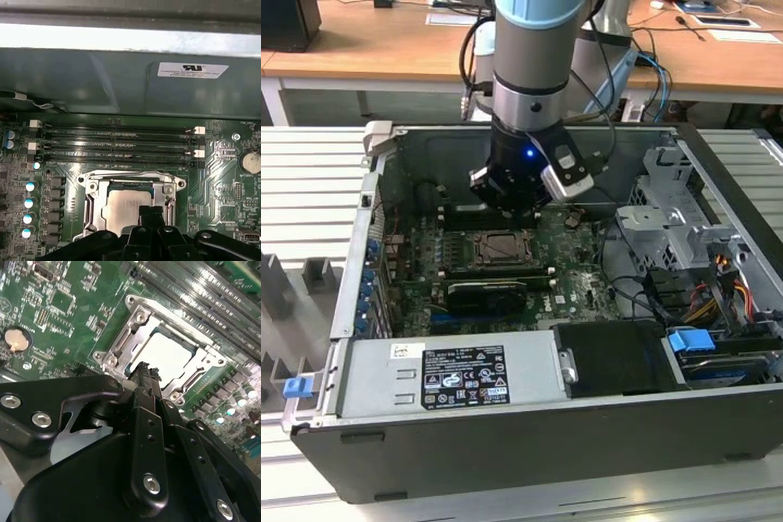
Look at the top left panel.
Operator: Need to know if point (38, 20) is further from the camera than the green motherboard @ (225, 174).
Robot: no
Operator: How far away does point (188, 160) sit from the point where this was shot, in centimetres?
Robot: About 20 centimetres from the camera.
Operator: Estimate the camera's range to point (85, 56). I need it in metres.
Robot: 0.09 metres from the camera.
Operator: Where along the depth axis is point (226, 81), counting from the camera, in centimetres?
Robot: Roughly 11 centimetres from the viewpoint.
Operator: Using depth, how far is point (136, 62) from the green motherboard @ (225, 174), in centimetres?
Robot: My estimate is 16 centimetres.
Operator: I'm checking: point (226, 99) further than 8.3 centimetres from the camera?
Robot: yes
